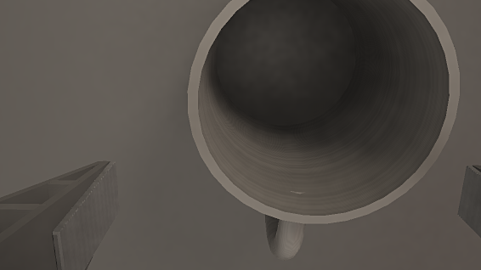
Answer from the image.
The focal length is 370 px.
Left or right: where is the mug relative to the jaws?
right
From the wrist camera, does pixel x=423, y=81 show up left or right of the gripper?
right
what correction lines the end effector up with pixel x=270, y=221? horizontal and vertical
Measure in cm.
left 0.1 centimetres / down 4.5 centimetres
